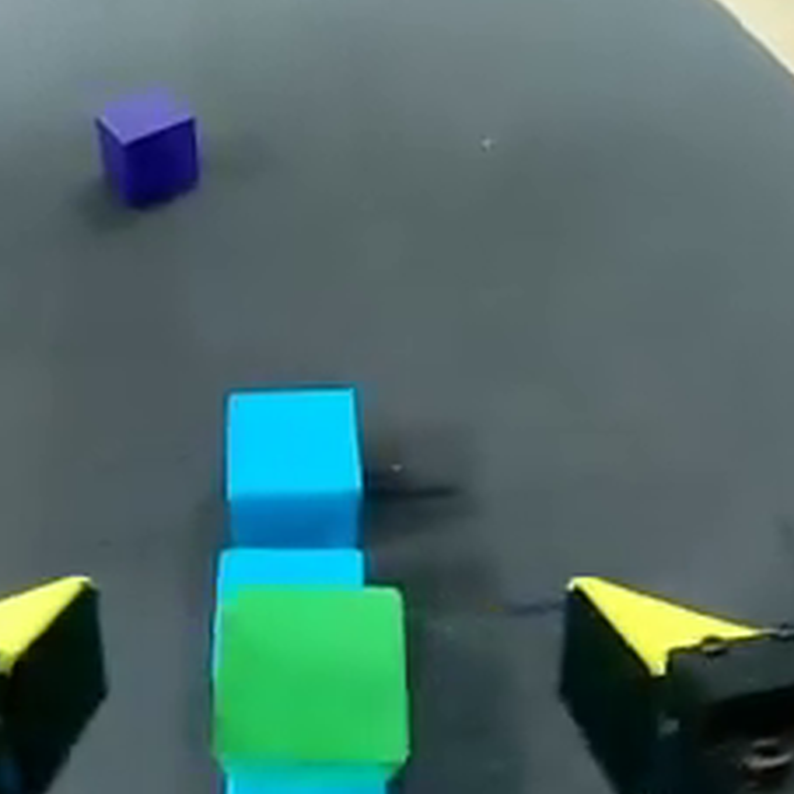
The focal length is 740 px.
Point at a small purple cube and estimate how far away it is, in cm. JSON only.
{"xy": [145, 134], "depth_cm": 25.4}
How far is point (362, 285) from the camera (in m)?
0.249
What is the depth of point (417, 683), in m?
0.160
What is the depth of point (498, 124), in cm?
32.6
